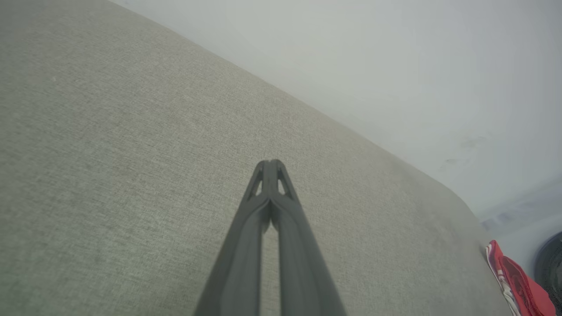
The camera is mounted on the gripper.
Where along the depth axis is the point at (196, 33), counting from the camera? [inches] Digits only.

22.4

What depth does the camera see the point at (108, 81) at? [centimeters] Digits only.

23.1

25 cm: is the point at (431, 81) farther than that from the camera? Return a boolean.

True

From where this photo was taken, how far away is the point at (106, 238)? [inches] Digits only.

5.7

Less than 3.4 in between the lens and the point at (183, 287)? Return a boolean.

False

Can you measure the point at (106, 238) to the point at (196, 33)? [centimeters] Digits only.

57.5

